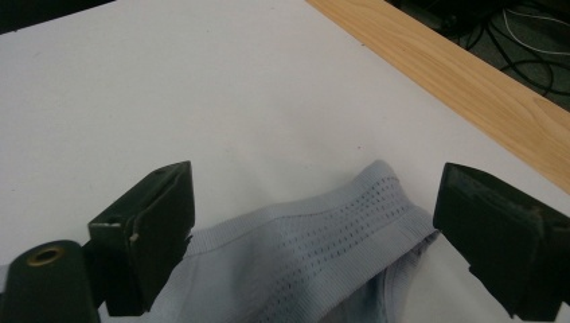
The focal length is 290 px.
camera distance: the garment at [316, 248] less than point [348, 139]?
Yep.
Tell me how far into the scene point [296, 167] sits, measured from the camera. In m, please.
0.186 m.
Give me the range from the camera to point [199, 51]. In m, please.
0.252 m.
Which object has the greater depth, point [444, 23] or point [190, 59]?
Point [444, 23].
